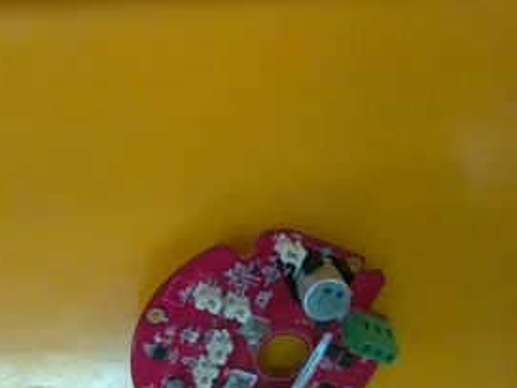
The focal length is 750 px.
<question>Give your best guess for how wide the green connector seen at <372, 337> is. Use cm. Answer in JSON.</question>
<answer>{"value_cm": 1.7}</answer>
